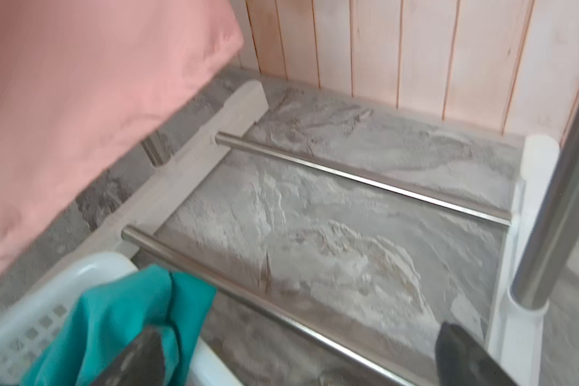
the pink jacket left or right of hand ... Left
forward TCP travel left to the pink jacket ... 6.7 in
